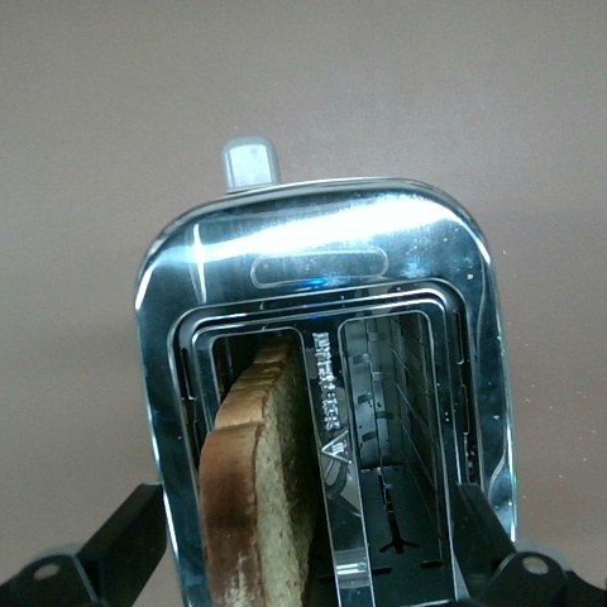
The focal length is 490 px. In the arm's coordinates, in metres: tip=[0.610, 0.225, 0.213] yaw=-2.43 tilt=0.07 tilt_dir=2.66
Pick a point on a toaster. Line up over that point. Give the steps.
Toaster: pixel (369, 271)
Going straight down, the gripper lands at: (314, 441)
Gap right in the image ≈ 0.025 m
Gap up in the image ≈ 0.071 m
Image right, in the arm's axes = (cos(yaw), sin(yaw)) = (cos(-2.43), sin(-2.43)) = (-0.757, -0.653)
Image up, in the arm's axes = (-sin(yaw), cos(yaw)) = (0.653, -0.757)
Move = gap right * image right + gap up * image up = 0.025 * (-0.757, -0.653) + 0.071 * (0.653, -0.757) = (0.027, -0.070) m
Goal = tip + move = (0.610, 0.225) + (0.027, -0.070) = (0.637, 0.155) m
Length of the move = sqrt(0.027^2 + (-0.070)^2) = 0.075 m
Lined up before moving (within 0.02 m)? 0.075 >= 0.02, so no
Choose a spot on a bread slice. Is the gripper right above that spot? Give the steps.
Bread slice: pixel (259, 490)
Going straight down, the gripper lands at: (314, 441)
Gap right in the image ≈ -0.018 m
Gap up in the image ≈ -0.001 m
Image right, in the arm's axes = (cos(yaw), sin(yaw)) = (cos(-2.43), sin(-2.43)) = (-0.757, -0.653)
Image up, in the arm's axes = (-sin(yaw), cos(yaw)) = (0.653, -0.757)
Move = gap right * image right + gap up * image up = -0.018 * (-0.757, -0.653) + (-0.001) * (0.653, -0.757) = (0.013, 0.013) m
Goal = tip + move = (0.610, 0.225) + (0.013, 0.013) = (0.623, 0.238) m
Length of the move = sqrt(0.013^2 + 0.013^2) = 0.018 m
Lined up (within 0.02 m)? 0.018 < 0.02, so yes
